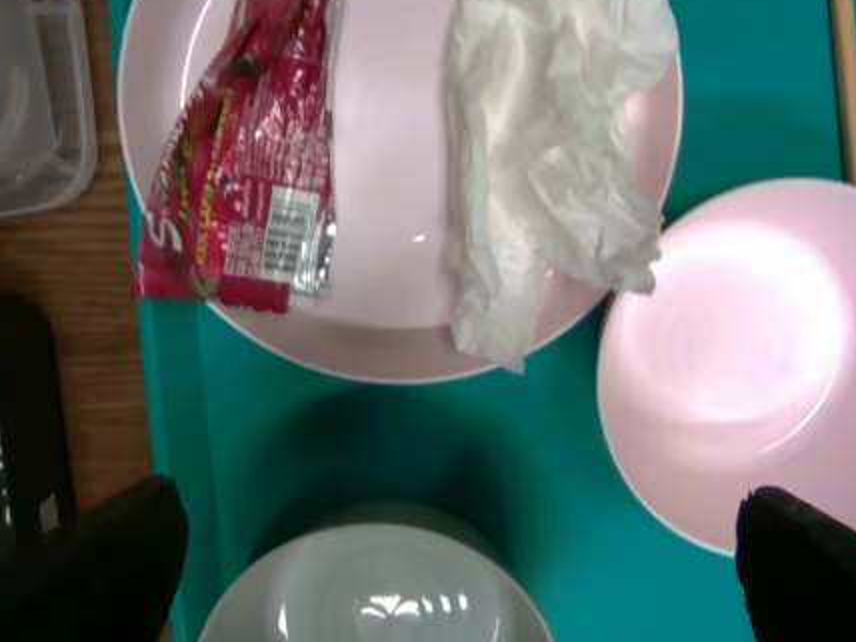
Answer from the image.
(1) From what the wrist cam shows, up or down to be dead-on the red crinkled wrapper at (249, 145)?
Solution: up
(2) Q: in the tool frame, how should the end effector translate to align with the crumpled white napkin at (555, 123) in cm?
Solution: right by 2.8, up by 2.9
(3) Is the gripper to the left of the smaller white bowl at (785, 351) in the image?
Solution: yes
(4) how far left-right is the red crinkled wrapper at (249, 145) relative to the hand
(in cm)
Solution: left by 7.3
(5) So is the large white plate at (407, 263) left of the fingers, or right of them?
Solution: left
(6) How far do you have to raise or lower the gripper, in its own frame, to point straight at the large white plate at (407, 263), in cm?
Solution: down by 2.5
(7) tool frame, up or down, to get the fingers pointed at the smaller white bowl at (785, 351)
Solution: down
